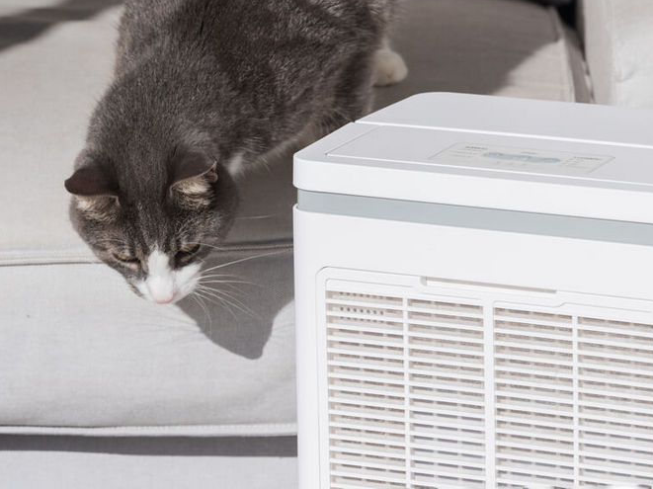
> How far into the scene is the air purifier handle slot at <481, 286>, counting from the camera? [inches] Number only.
49.3
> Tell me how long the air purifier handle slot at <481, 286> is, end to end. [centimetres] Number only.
10.1
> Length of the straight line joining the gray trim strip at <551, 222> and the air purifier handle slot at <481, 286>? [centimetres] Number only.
7.4
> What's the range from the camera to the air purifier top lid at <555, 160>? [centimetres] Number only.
127.3
